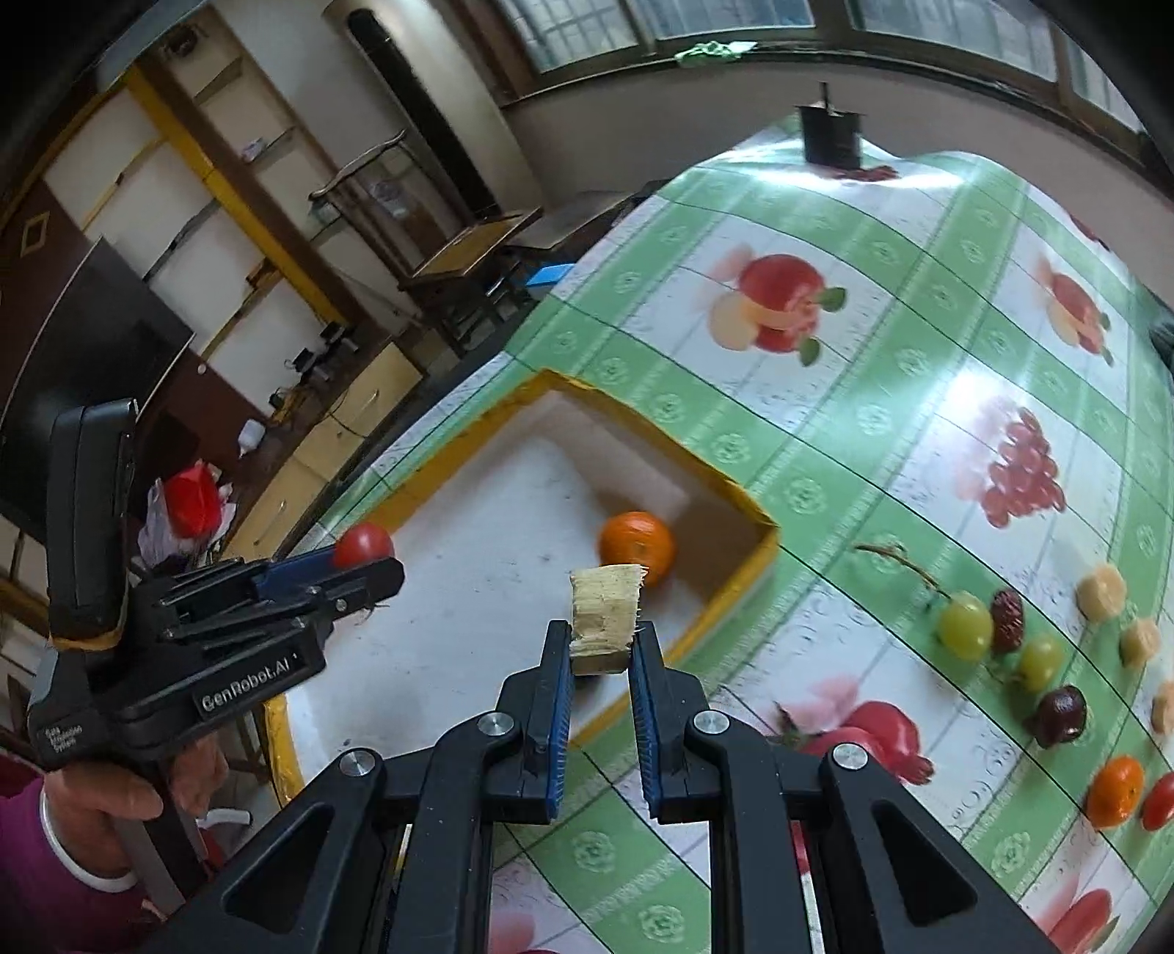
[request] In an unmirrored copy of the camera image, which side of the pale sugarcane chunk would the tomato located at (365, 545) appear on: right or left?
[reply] left
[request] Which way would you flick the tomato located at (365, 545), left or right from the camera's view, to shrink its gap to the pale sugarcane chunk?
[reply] right
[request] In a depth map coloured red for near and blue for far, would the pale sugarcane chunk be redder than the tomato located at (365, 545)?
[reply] yes
